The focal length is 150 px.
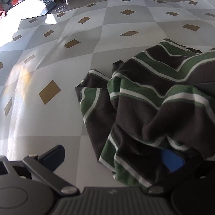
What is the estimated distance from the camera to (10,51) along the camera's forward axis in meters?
0.494

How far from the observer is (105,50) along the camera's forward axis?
31.0cm

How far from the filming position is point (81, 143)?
0.209 m

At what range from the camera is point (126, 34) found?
358 millimetres

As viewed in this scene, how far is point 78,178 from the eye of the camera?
0.591ft

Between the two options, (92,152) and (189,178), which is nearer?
(189,178)

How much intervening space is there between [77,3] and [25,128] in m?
2.019

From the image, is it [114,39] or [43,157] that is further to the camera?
[114,39]

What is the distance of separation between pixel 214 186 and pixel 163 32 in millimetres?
354

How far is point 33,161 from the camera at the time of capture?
0.282ft

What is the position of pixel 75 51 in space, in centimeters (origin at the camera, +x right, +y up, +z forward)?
(-8.2, 14.2, 34.9)

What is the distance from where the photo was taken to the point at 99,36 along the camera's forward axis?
39.5 centimetres

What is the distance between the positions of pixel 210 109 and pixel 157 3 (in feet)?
2.211

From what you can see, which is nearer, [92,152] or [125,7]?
[92,152]

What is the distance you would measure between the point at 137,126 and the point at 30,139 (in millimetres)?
201

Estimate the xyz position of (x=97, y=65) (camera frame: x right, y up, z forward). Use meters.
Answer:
(-0.021, 0.085, 0.289)

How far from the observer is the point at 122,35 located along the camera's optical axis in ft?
1.183
